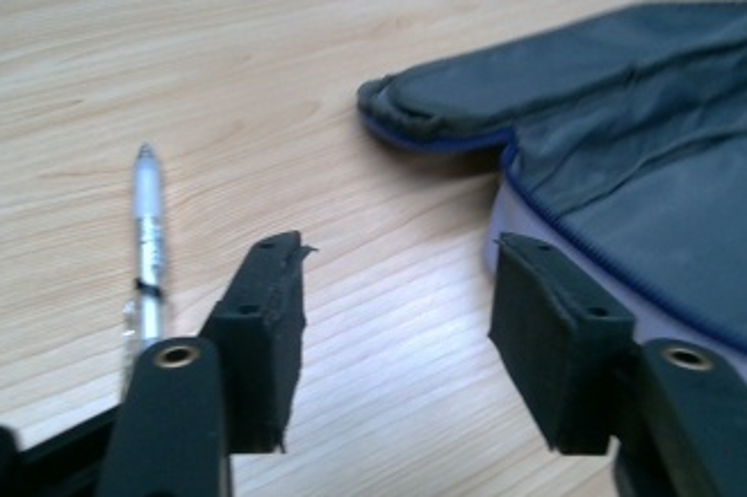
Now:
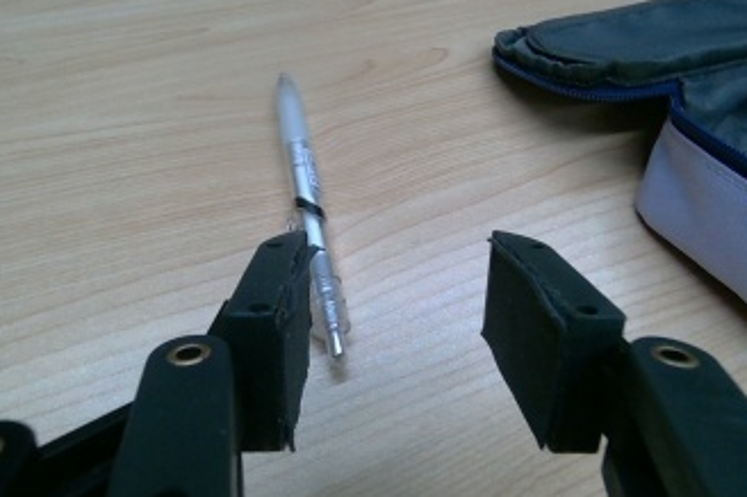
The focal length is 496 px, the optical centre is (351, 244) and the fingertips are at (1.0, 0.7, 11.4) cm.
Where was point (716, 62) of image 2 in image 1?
[545, 108]
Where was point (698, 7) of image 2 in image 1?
[557, 43]
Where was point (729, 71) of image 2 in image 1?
[563, 114]
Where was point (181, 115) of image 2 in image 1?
[41, 195]
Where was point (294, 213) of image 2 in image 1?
[134, 294]
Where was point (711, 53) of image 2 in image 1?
[537, 101]
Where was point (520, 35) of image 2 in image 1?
[385, 84]
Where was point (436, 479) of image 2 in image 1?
out of view
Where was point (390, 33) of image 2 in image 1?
[264, 89]
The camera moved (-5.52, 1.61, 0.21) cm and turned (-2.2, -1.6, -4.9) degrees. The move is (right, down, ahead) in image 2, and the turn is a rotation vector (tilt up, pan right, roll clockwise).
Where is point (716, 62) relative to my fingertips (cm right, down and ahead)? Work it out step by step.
In image 1: (545, 108)
Lens distortion: small
Corrected for the turn = (545, 108) rotated by (2.2, 1.6, 4.9) degrees = (575, 104)
Shift in x = 575 - 716 = -141 px
Pixels from centre = 575 - 351 = 224 px
Depth = (focal length × move right - pixels from centre × move ahead) / shift = (496 × (-5.52) - 224 × 0.21) / (-141) = (-2737.92 - 47.04) / (-141) = -2784.96 / (-141) = 19.8 cm
Right of the camera ≈ 14.8 cm
Down from the camera ≈ -7.3 cm
From the fingertips = (right, down, depth) - fingertips = (14.8, -7.3, 19.8) - (1.0, 0.7, 11.4) = (13.8, -8.0, 8.4) cm
Would the fingertips close on that exact spot? no
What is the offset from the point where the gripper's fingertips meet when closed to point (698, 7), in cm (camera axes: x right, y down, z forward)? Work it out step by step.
In image 1: (557, 43)
Lens distortion: small
Corrected for the turn = (557, 43) rotated by (2.2, 1.6, 4.9) degrees = (595, 37)
Shift in x = 595 - 698 = -103 px
Pixels from centre = 595 - 351 = 244 px
Depth = (focal length × move right - pixels from centre × move ahead) / shift = (496 × (-5.52) - 244 × 0.21) / (-103) = (-2737.92 - 51.24) / (-103) = -2789.16 / (-103) = 27.1 cm
Right of the camera ≈ 19.2 cm
Down from the camera ≈ -13.1 cm
From the fingertips = (right, down, depth) - fingertips = (19.2, -13.1, 27.1) - (1.0, 0.7, 11.4) = (18.2, -13.8, 15.7) cm
Would the fingertips close on that exact spot? no
